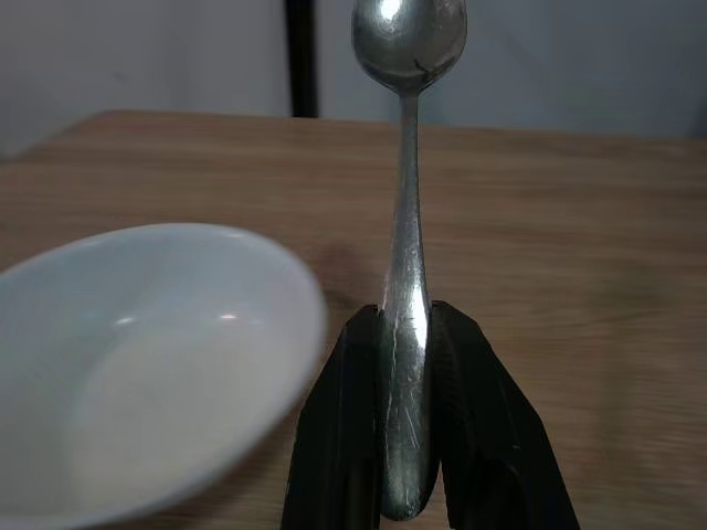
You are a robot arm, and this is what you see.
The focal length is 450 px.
So is the point at (x=367, y=46) further from the camera than 7 centimetres, would you say?
=> Yes.
The point at (x=154, y=320) — depth? Answer in a sentence.
=> Seen from the camera, the point at (x=154, y=320) lies at a depth of 20.6 centimetres.
How far back from the point at (x=405, y=272) is the point at (x=688, y=508) along the optical axis? Answer in a sentence.
=> Relative to the camera, the point at (x=688, y=508) is deeper than the point at (x=405, y=272) by 5.0 centimetres.
